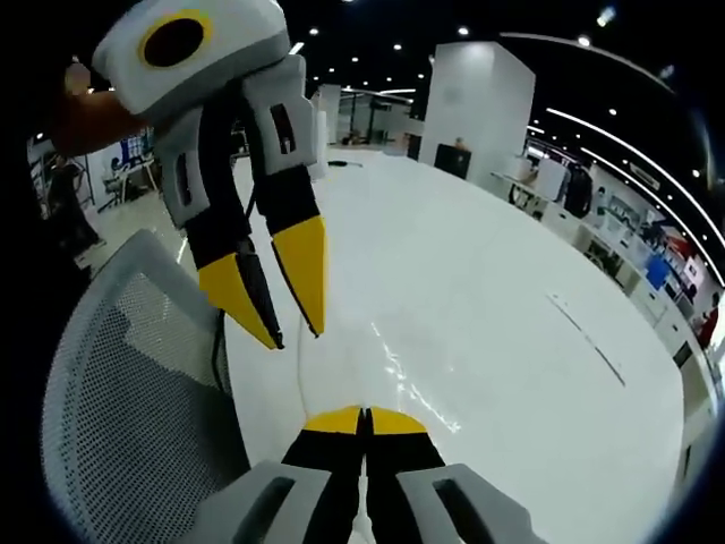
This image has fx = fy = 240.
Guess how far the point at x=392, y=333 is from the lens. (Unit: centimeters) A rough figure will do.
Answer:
29
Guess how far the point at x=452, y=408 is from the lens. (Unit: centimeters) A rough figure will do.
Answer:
22
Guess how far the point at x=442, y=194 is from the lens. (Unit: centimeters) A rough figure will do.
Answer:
84
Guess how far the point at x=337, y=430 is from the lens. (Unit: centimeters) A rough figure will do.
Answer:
8
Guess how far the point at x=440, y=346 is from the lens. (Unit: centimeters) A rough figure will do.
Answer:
28
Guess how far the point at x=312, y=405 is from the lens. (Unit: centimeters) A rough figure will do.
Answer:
21
